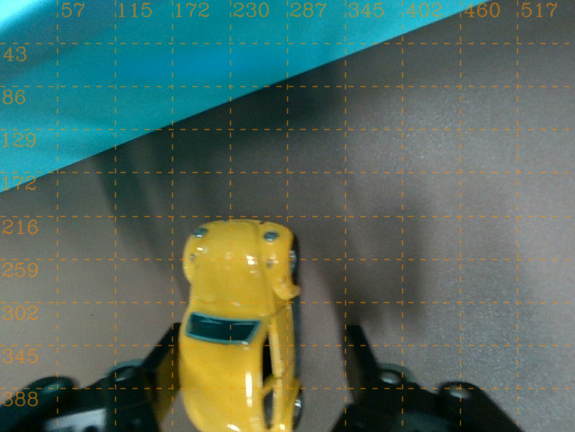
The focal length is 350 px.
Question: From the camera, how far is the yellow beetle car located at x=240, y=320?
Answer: 13.0cm.

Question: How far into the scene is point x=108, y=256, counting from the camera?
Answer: 17.6cm.

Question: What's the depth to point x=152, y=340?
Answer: 17.6cm.

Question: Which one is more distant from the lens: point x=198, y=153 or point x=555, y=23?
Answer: Point x=198, y=153.

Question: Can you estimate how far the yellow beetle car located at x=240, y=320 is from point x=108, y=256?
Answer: 8.9cm.

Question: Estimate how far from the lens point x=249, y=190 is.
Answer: 15.1cm.

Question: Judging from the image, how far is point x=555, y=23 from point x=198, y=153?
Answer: 14.0cm.

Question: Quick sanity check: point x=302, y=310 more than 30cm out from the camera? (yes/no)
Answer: No.

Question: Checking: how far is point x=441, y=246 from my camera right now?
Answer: 13.1cm.

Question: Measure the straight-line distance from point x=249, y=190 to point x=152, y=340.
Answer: 9.4cm.

